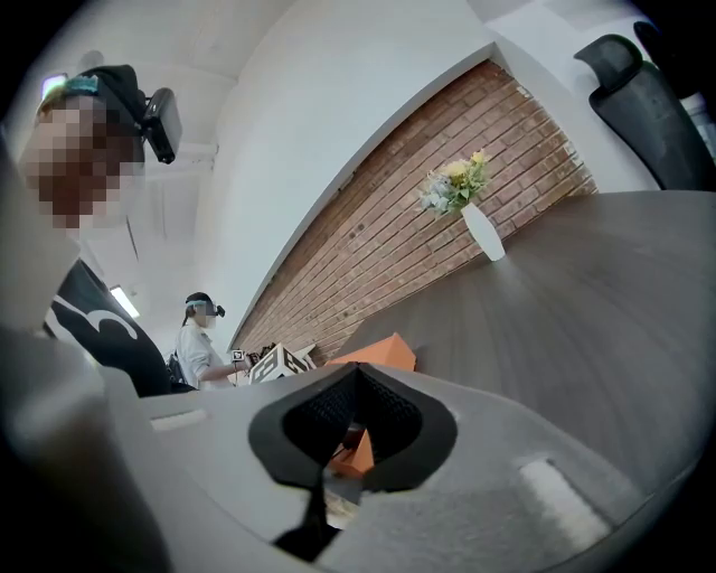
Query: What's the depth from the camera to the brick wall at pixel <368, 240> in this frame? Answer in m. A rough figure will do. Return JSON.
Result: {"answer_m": 0.85}
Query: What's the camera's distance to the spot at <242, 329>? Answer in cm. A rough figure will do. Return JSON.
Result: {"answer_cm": 225}
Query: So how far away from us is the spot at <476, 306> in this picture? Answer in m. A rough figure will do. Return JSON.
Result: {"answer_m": 0.37}
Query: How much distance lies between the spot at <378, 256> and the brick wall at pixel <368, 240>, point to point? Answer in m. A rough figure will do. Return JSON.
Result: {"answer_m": 0.10}
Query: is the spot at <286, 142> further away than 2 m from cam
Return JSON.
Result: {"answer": false}
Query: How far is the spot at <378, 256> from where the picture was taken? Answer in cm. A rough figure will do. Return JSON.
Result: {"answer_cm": 85}
